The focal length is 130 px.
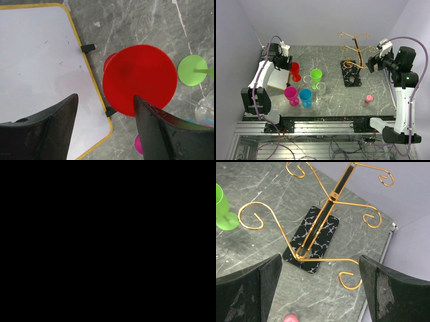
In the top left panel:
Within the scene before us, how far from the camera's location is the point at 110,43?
297 mm

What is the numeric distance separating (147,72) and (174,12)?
8.66 inches

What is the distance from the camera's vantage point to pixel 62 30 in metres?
0.253

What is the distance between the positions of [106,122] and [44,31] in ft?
0.729

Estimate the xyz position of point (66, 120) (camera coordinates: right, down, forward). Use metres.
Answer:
(-0.033, 0.033, 0.108)

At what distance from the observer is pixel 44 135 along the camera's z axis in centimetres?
7.3

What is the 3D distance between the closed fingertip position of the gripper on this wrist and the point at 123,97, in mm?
21

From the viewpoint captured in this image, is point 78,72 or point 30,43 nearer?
point 30,43

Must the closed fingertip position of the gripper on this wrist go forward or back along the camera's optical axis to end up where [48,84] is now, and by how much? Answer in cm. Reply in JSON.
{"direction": "forward", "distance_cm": 8.4}

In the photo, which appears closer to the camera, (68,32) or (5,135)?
(5,135)

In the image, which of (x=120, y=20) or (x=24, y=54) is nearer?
(x=24, y=54)

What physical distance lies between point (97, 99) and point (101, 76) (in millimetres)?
56

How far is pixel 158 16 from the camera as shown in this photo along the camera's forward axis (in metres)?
0.291

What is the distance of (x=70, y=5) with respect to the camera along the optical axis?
0.281 metres

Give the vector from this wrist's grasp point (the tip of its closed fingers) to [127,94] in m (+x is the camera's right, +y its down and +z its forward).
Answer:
(0.024, -0.002, 0.010)

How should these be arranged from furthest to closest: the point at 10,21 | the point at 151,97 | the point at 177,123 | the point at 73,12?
the point at 73,12 > the point at 10,21 > the point at 151,97 > the point at 177,123

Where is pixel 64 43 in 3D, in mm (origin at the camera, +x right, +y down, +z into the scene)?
(-81, -72, 254)

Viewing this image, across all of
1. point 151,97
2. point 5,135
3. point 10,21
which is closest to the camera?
point 5,135

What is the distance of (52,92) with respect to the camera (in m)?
0.236

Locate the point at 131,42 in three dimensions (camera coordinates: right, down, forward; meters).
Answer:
(0.057, -0.087, 0.298)

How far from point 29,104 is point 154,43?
0.928 feet

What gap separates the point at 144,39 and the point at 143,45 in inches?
6.94

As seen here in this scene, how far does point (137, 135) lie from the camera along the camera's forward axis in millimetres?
336

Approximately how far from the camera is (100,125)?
28.4cm

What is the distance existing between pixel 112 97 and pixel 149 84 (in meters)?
0.049

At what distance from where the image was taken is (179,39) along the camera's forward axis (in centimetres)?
30.0

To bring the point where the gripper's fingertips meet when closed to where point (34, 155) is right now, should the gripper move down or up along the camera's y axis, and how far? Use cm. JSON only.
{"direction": "down", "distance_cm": 2.0}
